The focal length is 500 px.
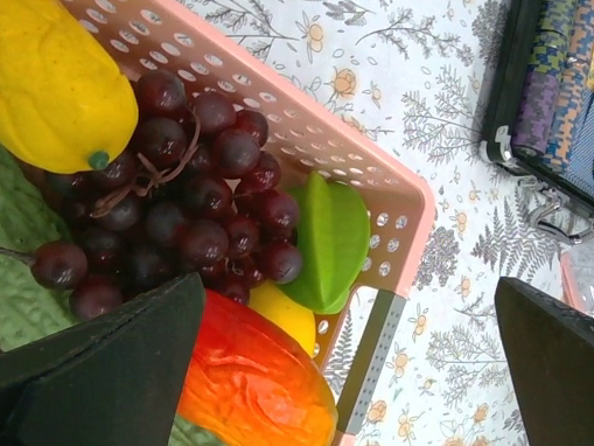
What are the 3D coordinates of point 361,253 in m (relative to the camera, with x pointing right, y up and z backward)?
(0.035, -0.017, -0.270)

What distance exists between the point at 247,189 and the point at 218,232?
0.033 metres

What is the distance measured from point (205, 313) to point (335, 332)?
118 millimetres

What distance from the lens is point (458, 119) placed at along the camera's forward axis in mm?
415

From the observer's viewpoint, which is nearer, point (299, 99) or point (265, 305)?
point (299, 99)

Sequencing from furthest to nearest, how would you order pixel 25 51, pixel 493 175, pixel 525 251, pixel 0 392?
pixel 525 251 → pixel 493 175 → pixel 25 51 → pixel 0 392

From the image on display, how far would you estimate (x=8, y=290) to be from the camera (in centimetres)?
20.8

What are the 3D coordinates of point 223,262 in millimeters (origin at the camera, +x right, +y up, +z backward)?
(-34, -18, -239)

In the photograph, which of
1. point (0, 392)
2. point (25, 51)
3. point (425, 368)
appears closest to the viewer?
point (0, 392)

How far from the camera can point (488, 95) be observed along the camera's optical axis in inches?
17.09

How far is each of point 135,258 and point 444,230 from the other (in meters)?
0.273

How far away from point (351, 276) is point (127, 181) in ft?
0.383

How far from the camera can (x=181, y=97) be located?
0.729ft

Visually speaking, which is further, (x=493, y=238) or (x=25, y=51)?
(x=493, y=238)

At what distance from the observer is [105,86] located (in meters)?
0.168

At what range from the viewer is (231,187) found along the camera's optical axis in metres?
0.245

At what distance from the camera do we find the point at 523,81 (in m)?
0.408

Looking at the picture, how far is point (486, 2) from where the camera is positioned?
1.390 feet

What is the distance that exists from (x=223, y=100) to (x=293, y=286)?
9.8 cm

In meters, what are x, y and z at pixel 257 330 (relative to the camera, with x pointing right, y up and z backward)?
(-0.016, -0.044, -0.209)

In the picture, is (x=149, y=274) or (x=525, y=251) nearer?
(x=149, y=274)

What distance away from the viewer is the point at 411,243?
0.279 metres
